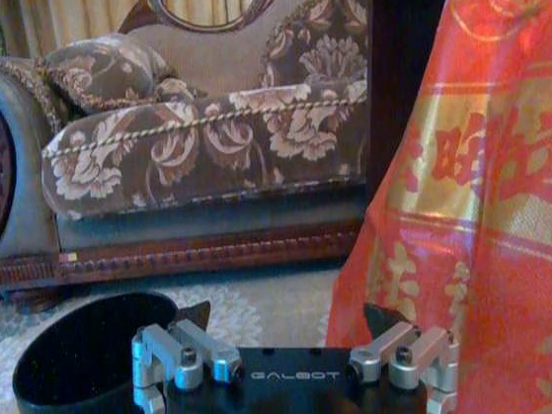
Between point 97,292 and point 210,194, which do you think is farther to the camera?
point 97,292

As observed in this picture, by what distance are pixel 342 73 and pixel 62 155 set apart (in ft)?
3.587

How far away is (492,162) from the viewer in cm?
20.3

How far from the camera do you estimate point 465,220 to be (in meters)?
0.221

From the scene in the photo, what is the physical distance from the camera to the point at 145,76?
43.95 inches

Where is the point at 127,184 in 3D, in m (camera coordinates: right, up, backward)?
(-0.410, 0.047, -0.876)

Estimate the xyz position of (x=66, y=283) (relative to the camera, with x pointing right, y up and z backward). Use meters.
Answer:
(-0.667, -0.182, -1.001)

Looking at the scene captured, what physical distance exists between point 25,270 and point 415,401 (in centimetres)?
120.4

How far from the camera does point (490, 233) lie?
19.4 cm

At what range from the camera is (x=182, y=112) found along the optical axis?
0.893m

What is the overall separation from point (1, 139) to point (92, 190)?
0.310m

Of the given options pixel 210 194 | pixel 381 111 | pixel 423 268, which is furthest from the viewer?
pixel 210 194

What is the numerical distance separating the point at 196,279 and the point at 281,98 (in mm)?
555

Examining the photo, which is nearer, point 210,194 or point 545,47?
point 545,47

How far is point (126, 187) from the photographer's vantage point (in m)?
0.876

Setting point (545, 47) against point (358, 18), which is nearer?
point (545, 47)

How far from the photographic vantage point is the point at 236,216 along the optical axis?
3.284 ft

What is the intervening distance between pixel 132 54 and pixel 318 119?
0.700m

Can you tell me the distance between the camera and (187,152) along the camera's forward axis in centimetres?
87.5

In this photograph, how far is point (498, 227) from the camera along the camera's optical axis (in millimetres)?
189

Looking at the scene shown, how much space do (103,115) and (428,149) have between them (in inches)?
36.77

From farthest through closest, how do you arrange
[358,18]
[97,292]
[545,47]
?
1. [358,18]
2. [97,292]
3. [545,47]

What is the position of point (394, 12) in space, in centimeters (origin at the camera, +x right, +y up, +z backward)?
(19.9, 24.5, -54.2)
